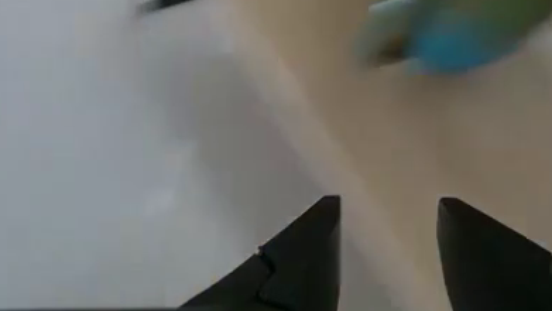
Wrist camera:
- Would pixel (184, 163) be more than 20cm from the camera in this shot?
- Yes
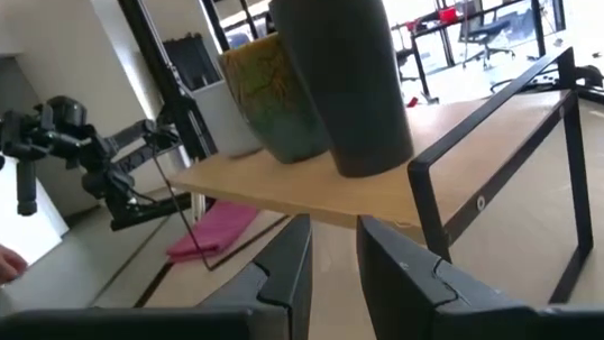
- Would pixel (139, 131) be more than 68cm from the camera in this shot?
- Yes
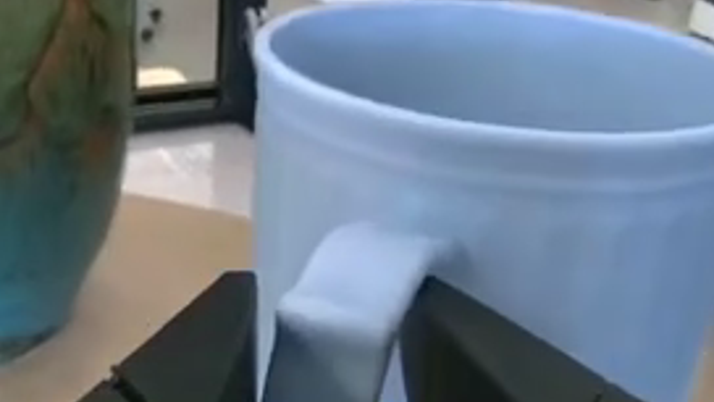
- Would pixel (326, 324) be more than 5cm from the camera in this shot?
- Yes
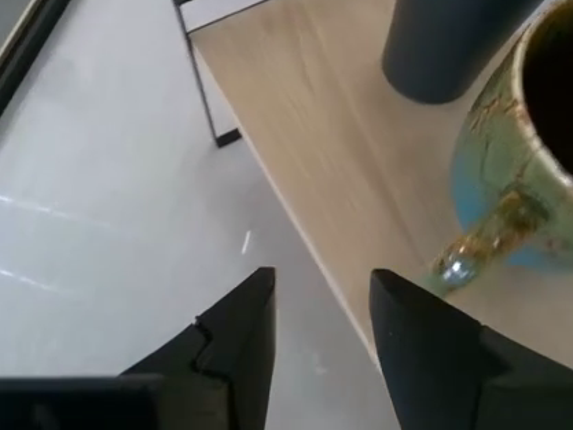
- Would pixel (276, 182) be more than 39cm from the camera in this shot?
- No
